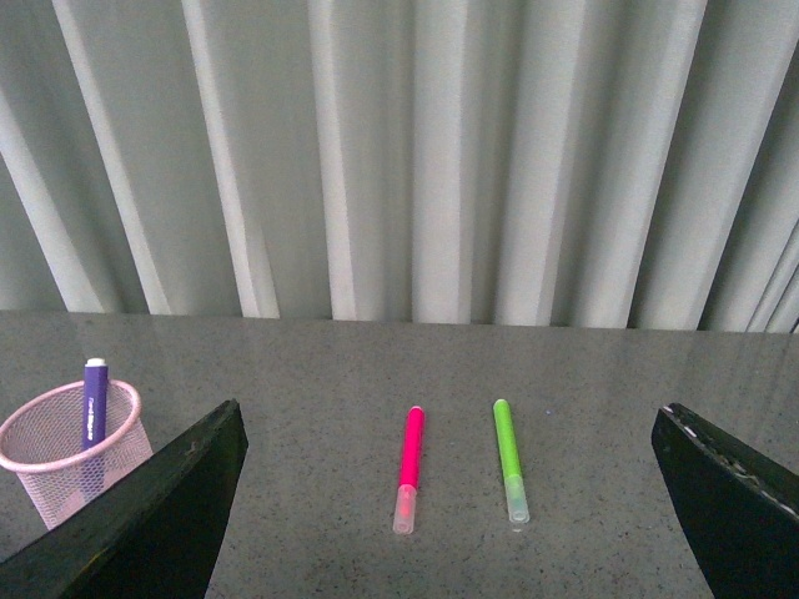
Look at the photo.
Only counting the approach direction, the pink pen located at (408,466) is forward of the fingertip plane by 22 cm.
